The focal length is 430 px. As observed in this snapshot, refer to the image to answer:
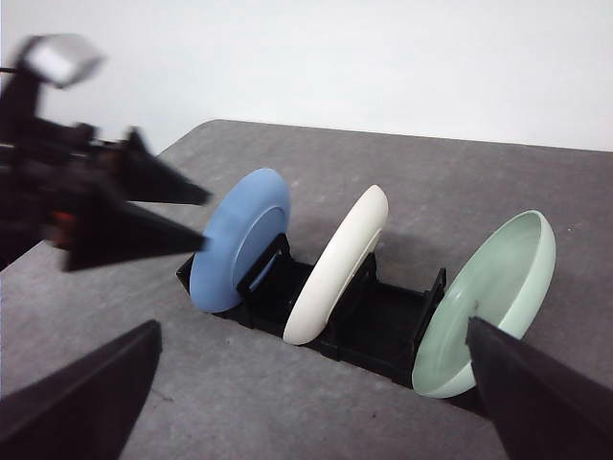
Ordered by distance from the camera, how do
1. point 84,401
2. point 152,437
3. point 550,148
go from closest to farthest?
point 84,401 → point 152,437 → point 550,148

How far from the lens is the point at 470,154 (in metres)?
0.741

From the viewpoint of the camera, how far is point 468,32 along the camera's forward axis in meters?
0.660

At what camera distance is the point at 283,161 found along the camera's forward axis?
88.1 centimetres

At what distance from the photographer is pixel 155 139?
4.483ft

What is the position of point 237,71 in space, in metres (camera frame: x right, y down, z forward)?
(-0.175, -0.355, 0.979)

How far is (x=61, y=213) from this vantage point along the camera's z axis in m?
0.306

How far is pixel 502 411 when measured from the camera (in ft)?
0.313

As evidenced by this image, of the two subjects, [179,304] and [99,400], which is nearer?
[99,400]

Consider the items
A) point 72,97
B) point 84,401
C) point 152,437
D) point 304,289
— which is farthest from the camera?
point 72,97

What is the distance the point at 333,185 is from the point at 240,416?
0.426 metres

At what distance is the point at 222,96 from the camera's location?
3.483 feet

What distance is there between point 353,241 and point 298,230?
0.307 metres

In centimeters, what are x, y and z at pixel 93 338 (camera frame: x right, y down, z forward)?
(-32.1, 15.9, 63.1)

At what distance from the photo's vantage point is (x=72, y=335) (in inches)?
25.41

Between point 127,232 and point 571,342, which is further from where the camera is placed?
point 571,342

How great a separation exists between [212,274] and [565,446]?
433 mm

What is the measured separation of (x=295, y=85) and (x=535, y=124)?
47.0 centimetres

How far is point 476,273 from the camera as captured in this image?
1.595ft

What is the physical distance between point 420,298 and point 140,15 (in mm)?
942

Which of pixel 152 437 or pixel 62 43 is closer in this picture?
pixel 62 43

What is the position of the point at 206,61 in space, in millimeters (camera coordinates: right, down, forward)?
(-252, -389, 1012)

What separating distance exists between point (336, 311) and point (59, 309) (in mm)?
491
